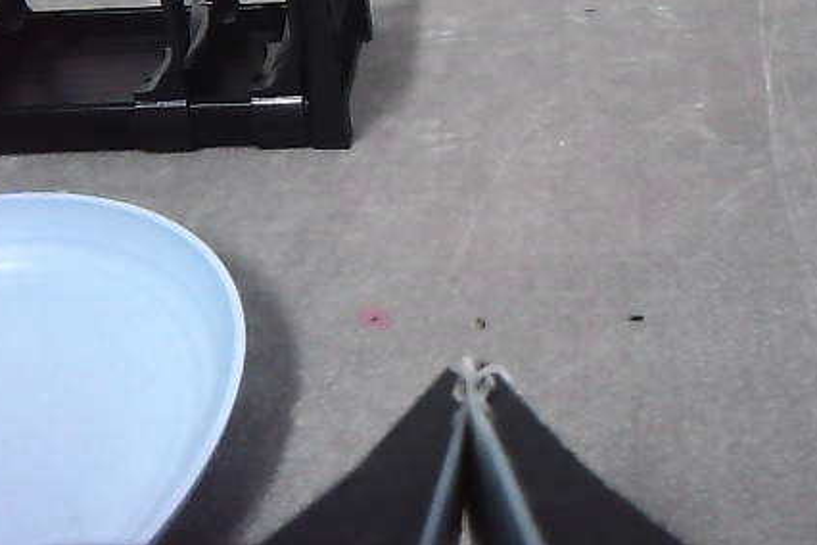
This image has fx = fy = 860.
Does the blue plate near 12,379 lie left or right of the jaws?
[A] right [B] left
Answer: B
Along the tool's pointing axis, how far past the tip is the blue plate near 12,379?
[A] 129 millimeters [B] 63 millimeters [C] 263 millimeters [D] 537 millimeters
Answer: A
